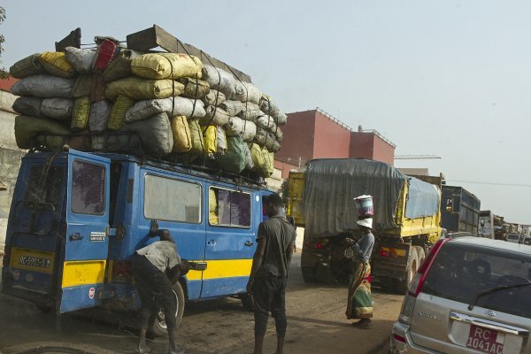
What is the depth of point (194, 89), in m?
6.094
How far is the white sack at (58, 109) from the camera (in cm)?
592.2
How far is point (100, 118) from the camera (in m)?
5.816
